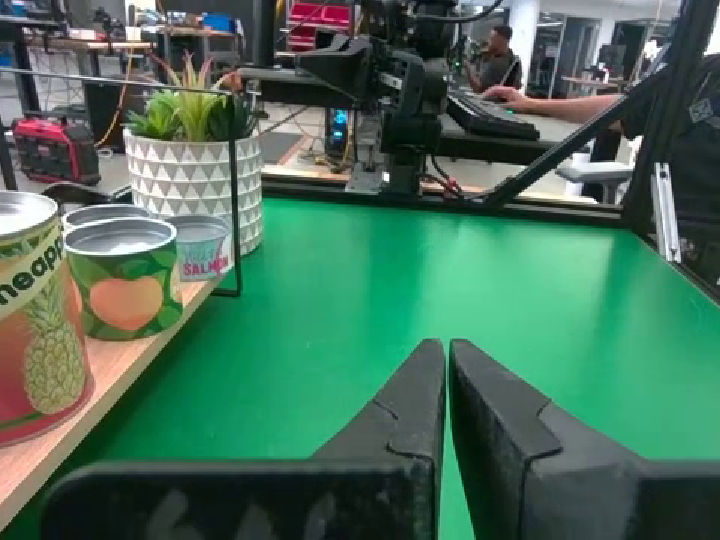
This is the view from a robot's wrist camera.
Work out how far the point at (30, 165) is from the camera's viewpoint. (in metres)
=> Approx. 3.539 metres.
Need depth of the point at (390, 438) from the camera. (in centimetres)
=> Approx. 6.2 centimetres.
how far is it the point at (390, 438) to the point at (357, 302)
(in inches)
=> Approx. 16.0 inches.
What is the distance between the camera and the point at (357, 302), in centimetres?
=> Approx. 46.7 centimetres.
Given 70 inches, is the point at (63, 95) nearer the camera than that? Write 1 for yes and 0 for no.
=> 0
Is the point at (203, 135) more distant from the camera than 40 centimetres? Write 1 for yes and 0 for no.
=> 1
